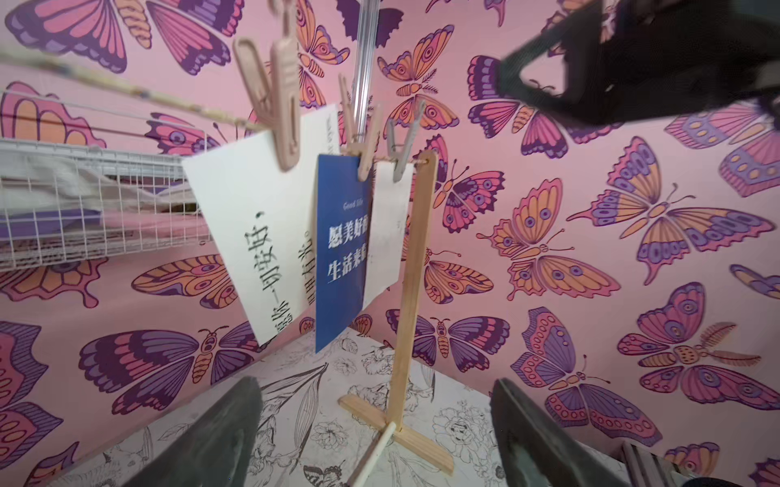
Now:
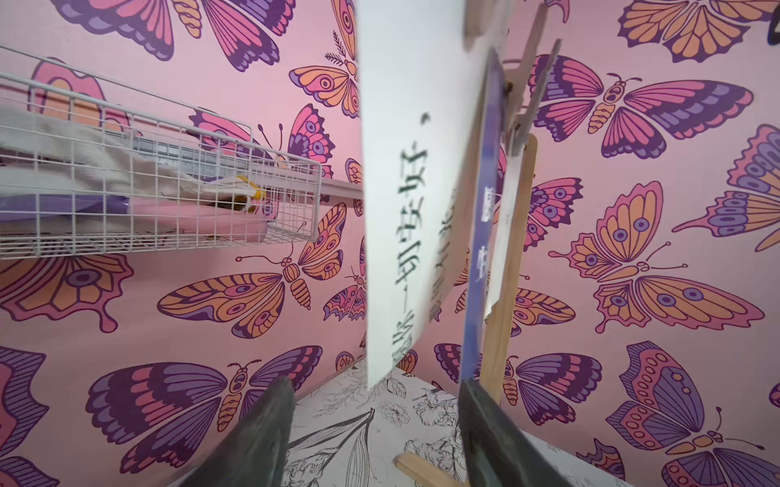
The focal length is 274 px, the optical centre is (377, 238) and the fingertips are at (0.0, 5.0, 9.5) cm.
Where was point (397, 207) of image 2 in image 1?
[250, 256]
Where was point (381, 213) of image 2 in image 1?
[237, 261]
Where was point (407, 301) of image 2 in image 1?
[278, 297]
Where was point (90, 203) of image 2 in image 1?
[72, 219]
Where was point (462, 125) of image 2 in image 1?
[299, 205]
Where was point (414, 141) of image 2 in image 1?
[254, 226]
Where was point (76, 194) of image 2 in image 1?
[61, 211]
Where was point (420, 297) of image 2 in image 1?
[292, 292]
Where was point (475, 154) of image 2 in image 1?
[314, 214]
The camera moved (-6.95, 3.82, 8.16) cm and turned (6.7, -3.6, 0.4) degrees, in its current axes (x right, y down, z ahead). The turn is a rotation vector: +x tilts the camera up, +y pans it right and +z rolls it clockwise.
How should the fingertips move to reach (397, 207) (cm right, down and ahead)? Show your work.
Match in image 1: (250, 256)
Lens distortion: small
With the camera's turn undone = (250, 256) rotated by (-6.7, 3.6, -0.4) degrees = (269, 288)
Disparity in x = 269 - 397 = -128 px
Pixels from centre = 269 - 377 = -108 px
Depth = (focal length × move right - pixels from centre × move ahead) / disparity = (274 × (-6.95) - (-108) × 8.16) / (-128) = (-1904.3 - (-881.28)) / (-128) = -1023.02 / (-128) = 8.0 cm
Right of the camera = (x - centre x) × depth / focal length = (397 - 377) × 8.0 / 274 = 0.6 cm
Down from the camera = (y - centre y) × depth / focal length = (207 - 238) × 8.0 / 274 = -0.9 cm
From the fingertips = (right, down, depth) - fingertips = (0.6, -0.9, 8.0) - (0.0, 5.0, 9.5) = (0.6, -5.9, -1.5) cm
Between the fingers? no
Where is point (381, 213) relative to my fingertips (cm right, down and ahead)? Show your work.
Match in image 1: (237, 261)
Lens distortion: small
With the camera's turn undone = (237, 261) rotated by (-6.7, 3.6, -0.4) degrees = (256, 293)
Disparity in x = 256 - 381 = -125 px
Pixels from centre = 256 - 377 = -121 px
Depth = (focal length × move right - pixels from centre × move ahead) / disparity = (274 × (-6.95) - (-121) × 8.16) / (-125) = (-1904.3 - (-987.36)) / (-125) = -916.94 / (-125) = 7.3 cm
Right of the camera = (x - centre x) × depth / focal length = (381 - 377) × 7.3 / 274 = 0.1 cm
Down from the camera = (y - centre y) × depth / focal length = (213 - 238) × 7.3 / 274 = -0.7 cm
From the fingertips = (right, down, depth) - fingertips = (0.1, -0.7, 7.3) - (0.0, 5.0, 9.5) = (0.1, -5.7, -2.2) cm
Between the fingers? no
